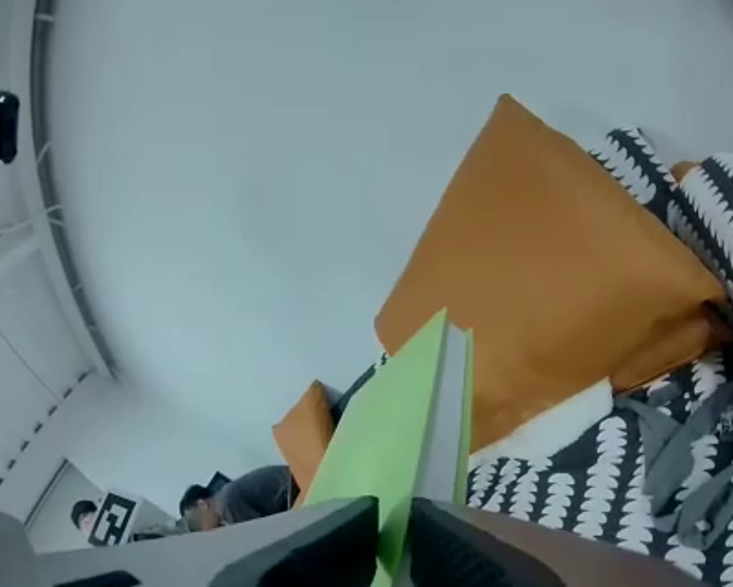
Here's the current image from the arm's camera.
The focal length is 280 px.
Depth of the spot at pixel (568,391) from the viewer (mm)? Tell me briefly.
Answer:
331mm, roughly.
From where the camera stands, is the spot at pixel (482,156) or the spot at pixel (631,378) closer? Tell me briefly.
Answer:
The spot at pixel (631,378), it seems.
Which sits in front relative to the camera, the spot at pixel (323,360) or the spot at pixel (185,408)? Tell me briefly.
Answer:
The spot at pixel (323,360) is closest.
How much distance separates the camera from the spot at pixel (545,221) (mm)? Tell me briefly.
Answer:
Around 329mm.
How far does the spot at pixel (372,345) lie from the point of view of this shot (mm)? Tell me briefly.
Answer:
That's 896mm.
